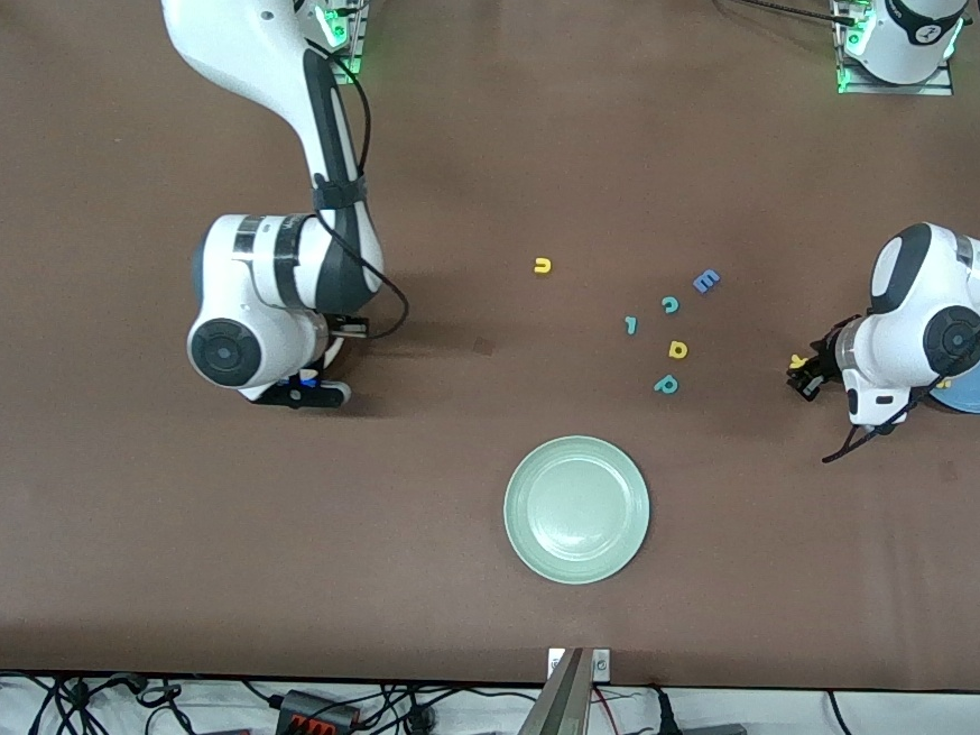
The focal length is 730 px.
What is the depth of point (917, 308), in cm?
74.1
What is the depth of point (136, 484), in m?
1.038
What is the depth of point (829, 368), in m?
0.922
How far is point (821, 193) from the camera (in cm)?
119.5
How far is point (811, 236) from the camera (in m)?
1.167
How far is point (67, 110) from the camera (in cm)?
124.4
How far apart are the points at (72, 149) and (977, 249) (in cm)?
136.5
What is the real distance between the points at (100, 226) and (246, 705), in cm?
77.1
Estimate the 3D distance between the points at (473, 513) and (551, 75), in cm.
73.8
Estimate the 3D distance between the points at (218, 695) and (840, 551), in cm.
85.4
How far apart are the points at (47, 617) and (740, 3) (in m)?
1.431
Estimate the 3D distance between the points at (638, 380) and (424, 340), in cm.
33.2
